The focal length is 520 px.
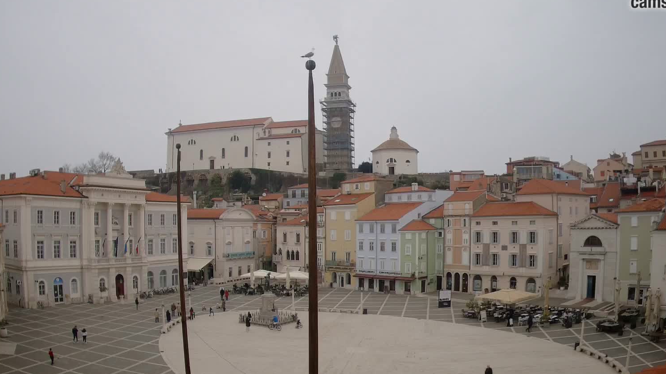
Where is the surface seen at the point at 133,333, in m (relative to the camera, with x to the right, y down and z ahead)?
(-13.66, 10.07, 34.45)

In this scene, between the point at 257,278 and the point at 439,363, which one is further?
the point at 257,278

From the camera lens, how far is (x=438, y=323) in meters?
38.6

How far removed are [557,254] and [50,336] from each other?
150 ft

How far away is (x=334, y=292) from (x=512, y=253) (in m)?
18.6

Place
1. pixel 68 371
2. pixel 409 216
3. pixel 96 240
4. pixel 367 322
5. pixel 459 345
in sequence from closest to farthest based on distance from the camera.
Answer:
1. pixel 68 371
2. pixel 459 345
3. pixel 367 322
4. pixel 96 240
5. pixel 409 216

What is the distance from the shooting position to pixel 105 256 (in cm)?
4868

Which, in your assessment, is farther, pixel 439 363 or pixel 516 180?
pixel 516 180

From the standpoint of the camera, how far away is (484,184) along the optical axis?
65.6 metres

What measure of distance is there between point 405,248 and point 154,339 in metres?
29.9

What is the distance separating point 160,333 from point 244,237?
3212 cm

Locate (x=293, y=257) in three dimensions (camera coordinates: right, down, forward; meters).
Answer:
(-5.11, 9.14, 66.40)

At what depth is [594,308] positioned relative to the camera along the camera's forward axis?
42.6m

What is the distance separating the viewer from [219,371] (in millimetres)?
25927

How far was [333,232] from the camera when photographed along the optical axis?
62.3 m

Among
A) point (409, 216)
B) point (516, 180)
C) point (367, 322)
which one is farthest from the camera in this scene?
point (516, 180)

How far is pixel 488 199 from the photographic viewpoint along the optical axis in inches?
2290

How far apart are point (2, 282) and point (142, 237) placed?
1514cm

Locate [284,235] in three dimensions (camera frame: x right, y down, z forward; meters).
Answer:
(-6.33, 6.32, 67.04)

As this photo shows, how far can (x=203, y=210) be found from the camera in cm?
6734

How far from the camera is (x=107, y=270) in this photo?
48.0 meters

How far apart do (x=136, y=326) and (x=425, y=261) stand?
101ft

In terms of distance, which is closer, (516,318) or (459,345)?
(459,345)
